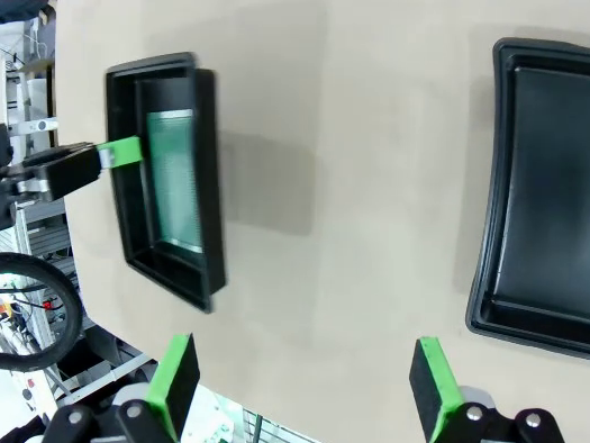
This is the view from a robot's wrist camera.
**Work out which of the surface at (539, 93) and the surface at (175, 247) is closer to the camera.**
the surface at (539, 93)

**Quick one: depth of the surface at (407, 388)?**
about 0.324m

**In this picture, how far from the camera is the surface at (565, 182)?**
about 0.219m

